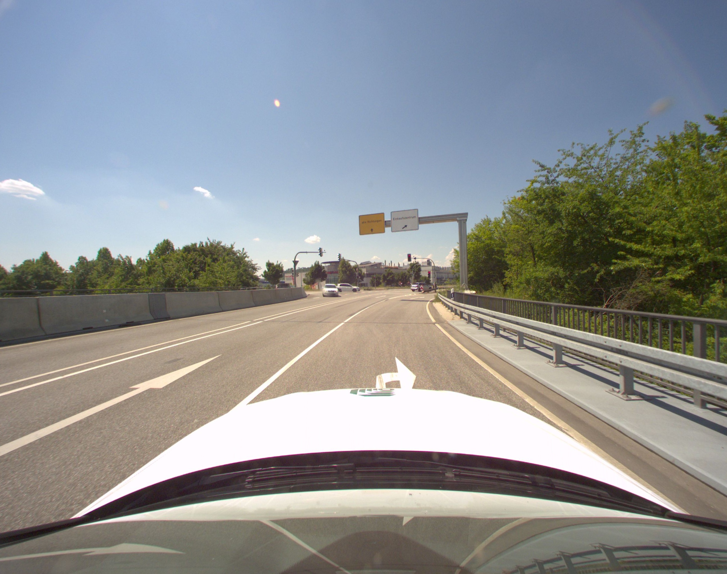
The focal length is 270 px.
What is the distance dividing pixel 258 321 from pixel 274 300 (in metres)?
11.3

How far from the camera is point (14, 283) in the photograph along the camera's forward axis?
37.9m

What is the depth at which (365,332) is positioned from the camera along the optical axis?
29.3 feet

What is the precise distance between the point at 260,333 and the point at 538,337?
763cm

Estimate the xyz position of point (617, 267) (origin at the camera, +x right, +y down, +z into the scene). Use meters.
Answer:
(10.39, -0.75, 11.37)

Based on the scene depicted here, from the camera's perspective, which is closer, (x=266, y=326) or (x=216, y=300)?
(x=266, y=326)

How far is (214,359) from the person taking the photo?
5.69m

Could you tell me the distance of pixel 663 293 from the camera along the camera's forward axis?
1215 centimetres

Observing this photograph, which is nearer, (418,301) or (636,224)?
(636,224)

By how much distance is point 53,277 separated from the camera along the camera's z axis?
41.9m

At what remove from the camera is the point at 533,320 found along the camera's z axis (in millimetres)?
5332

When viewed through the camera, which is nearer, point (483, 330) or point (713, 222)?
point (483, 330)

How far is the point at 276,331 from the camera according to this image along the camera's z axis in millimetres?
9068

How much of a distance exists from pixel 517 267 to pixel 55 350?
72.6ft

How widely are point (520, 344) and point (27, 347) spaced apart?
12.0 m

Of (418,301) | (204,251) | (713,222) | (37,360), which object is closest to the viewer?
(37,360)

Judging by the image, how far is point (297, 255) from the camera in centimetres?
3588

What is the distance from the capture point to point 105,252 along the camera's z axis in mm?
42042

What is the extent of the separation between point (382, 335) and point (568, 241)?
11.7 meters

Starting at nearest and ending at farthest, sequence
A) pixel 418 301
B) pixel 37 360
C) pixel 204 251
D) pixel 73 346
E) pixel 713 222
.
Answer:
pixel 37 360 → pixel 73 346 → pixel 713 222 → pixel 418 301 → pixel 204 251

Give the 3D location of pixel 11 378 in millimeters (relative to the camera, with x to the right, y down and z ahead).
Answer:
(-5933, 1529, 4522)

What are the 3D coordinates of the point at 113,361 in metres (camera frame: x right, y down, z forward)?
(-5.19, 1.52, 5.53)

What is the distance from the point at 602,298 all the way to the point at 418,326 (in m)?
12.6
